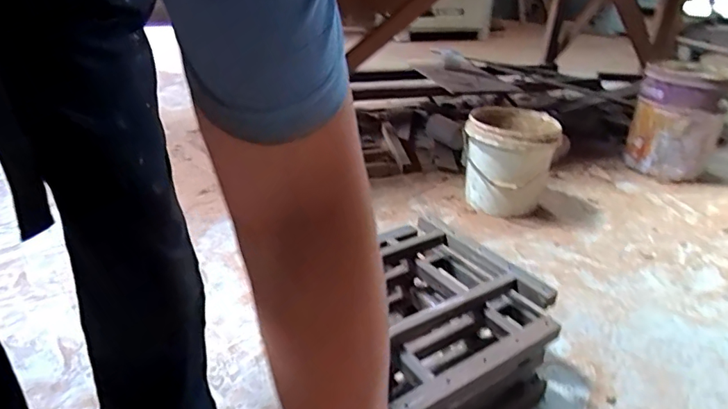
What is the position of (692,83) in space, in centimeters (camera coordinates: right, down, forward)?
(110.5, -40.7, 155.7)

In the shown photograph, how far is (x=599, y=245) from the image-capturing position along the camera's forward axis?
130.6 centimetres

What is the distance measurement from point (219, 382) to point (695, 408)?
82.4cm

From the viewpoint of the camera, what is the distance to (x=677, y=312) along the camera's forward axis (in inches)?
41.15

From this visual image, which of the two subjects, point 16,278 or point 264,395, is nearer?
point 264,395

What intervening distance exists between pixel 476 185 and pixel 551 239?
0.257m

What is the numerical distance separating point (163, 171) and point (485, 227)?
1.016 meters

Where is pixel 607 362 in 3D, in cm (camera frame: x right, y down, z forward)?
(46.8, 30.4, 89.9)

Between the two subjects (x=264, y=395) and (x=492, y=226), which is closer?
(x=264, y=395)

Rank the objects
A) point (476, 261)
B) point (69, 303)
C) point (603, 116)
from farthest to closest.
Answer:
point (603, 116) > point (69, 303) > point (476, 261)

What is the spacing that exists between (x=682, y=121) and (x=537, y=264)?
81.1 cm

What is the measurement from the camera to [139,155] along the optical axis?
43.6cm

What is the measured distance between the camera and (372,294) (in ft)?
0.892

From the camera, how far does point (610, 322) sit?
100.2 cm

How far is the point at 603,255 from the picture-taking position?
1239mm

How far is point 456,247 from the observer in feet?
3.063

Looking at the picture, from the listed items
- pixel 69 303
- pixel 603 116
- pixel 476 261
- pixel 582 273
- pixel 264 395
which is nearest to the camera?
pixel 264 395

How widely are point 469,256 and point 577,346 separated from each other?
290mm

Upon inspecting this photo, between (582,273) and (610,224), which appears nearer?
(582,273)

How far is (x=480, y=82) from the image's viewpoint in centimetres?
195.5

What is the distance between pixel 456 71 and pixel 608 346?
1444mm

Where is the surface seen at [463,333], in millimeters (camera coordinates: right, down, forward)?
(170, 220, 807)

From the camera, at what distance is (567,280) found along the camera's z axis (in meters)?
1.114
